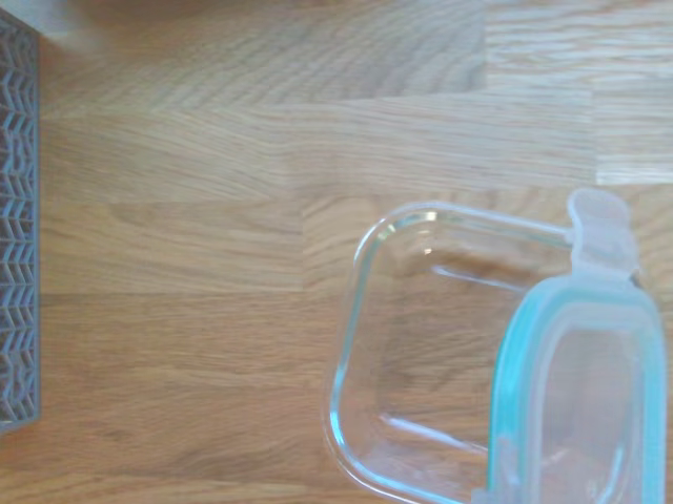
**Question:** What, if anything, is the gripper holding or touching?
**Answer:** No gripper can be seen holding or touching anything in view.

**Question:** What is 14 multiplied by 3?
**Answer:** 14 multiplied by 3 is 42.

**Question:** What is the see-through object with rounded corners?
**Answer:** A clear food container

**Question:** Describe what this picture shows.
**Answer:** A clear food container with a turquoise-edged lid resting partly over it sits on a wooden surface, with part of a grey patterned object at the left edge.

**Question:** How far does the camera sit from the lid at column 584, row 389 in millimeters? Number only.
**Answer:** 305

